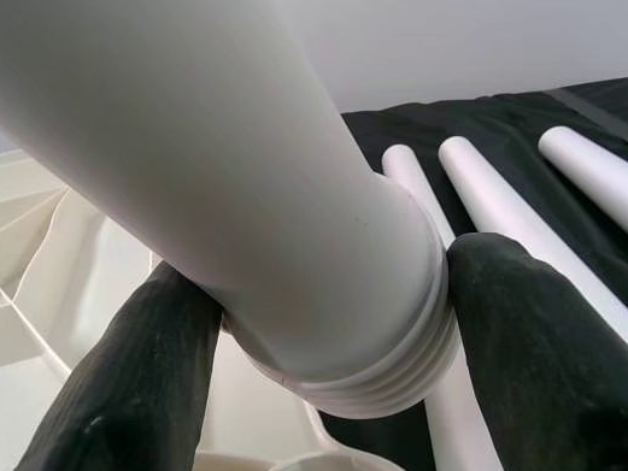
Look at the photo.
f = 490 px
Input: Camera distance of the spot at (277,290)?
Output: Roughly 0.075 metres
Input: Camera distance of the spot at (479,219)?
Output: Roughly 0.292 metres
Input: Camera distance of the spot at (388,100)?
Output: Roughly 0.538 metres
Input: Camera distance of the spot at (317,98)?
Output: Roughly 0.068 metres
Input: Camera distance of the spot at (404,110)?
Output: Roughly 0.528 metres
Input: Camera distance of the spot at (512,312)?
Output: Roughly 0.070 metres
